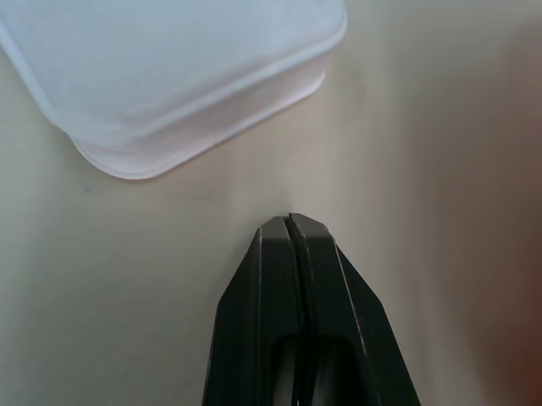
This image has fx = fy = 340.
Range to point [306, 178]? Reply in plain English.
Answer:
Measured from the camera, point [306, 178] is 10.7cm away.
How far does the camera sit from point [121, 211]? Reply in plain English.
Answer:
Seen from the camera, point [121, 211] lies at a depth of 9.6cm.
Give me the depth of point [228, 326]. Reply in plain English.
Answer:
The distance between the lens and point [228, 326] is 5.9cm.
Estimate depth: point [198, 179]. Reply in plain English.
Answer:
Seen from the camera, point [198, 179] lies at a depth of 10.2cm.
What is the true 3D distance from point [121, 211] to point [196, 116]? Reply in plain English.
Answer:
Measured point to point, point [121, 211] and point [196, 116] are 3.6cm apart.
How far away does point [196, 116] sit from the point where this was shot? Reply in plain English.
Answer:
Point [196, 116] appears at a camera distance of 8.5cm.
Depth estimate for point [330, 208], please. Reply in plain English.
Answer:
Point [330, 208] has a depth from the camera of 10.6cm.
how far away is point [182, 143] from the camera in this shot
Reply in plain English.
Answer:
The distance from the camera to point [182, 143] is 9.2cm.
